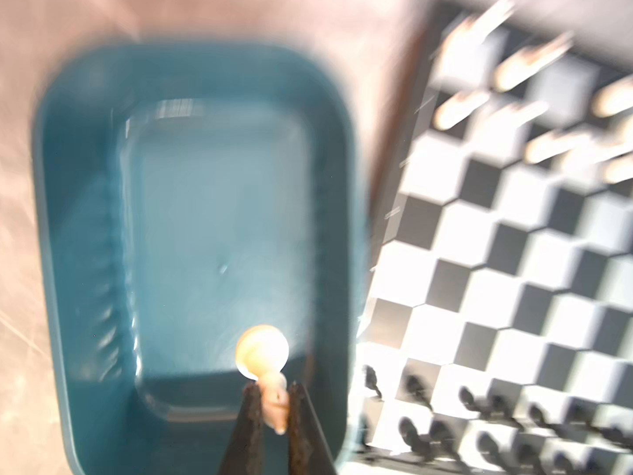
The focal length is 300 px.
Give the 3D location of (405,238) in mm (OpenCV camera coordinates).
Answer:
(61, 0, 223)

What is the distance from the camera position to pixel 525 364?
25.7 cm

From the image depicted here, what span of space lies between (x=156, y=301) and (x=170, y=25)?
0.183 m

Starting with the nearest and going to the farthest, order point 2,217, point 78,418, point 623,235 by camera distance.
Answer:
point 78,418
point 2,217
point 623,235

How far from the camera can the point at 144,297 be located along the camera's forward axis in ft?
0.664

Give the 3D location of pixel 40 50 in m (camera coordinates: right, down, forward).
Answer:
(-0.187, -0.118, 0.173)

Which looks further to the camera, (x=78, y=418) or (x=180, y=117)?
(x=180, y=117)

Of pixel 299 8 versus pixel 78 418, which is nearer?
pixel 78 418

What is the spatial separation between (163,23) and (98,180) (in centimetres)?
11.1

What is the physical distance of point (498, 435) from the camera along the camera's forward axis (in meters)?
0.260

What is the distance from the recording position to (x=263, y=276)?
22.0 centimetres

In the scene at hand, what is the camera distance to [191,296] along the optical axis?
211 millimetres

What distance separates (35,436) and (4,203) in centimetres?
16.8

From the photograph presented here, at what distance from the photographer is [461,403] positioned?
0.249 meters

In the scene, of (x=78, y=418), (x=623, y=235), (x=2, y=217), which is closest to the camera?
(x=78, y=418)

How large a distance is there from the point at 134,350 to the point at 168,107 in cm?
16.6

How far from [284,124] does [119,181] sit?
0.121m

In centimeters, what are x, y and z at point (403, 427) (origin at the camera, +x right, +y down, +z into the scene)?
(6.4, 13.6, 24.0)

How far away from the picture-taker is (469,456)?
0.257 m

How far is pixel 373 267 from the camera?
22.0 cm

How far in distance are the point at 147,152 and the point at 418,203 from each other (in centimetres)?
19.4

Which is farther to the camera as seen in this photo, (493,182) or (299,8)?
(493,182)

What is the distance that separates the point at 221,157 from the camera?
203 millimetres
